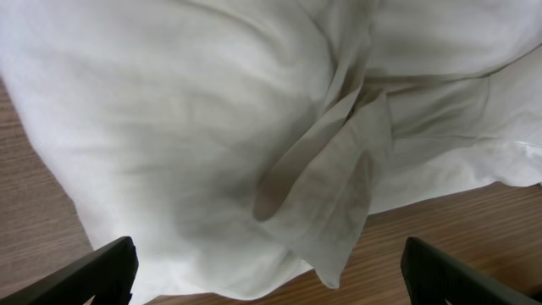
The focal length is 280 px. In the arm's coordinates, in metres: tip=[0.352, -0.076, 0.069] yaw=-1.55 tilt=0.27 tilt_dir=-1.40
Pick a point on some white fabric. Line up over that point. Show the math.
White fabric: at (187, 98)
Spot straight below the gripper: (243, 182)
Gap right in the image ≈ -0.022 m
Gap up in the image ≈ 0.043 m
Image right, in the arm's axes = (cos(yaw), sin(yaw)) = (cos(-1.55), sin(-1.55)) = (0.021, -1.000)
Image up, in the arm's axes = (-sin(yaw), cos(yaw)) = (1.000, 0.021)
Move = gap right × image right + gap up × image up = -0.022 × (0.021, -1.000) + 0.043 × (1.000, 0.021) = (0.043, 0.023) m
Target = tip + move = (0.352, -0.076) + (0.043, 0.023) = (0.395, -0.053) m
Distance to move = √(0.043² + 0.023²) = 0.049 m
Lined up to begin with (within 0.02 m)? 0.049 ≥ 0.02, so no
